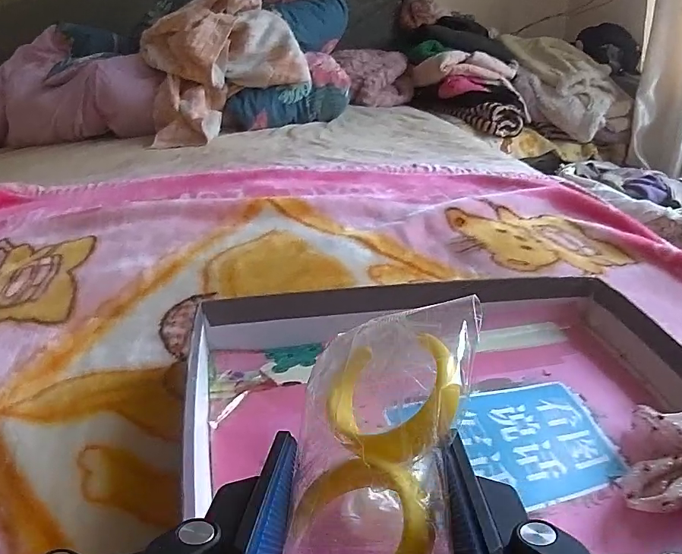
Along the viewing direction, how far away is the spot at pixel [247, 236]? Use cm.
45.7cm
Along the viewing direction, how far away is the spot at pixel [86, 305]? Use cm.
33.4cm
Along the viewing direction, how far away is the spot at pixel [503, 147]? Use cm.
150.5cm
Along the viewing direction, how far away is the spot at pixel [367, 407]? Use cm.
11.3cm
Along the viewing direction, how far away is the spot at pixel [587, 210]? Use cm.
60.8cm
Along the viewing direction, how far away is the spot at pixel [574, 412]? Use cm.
24.6cm
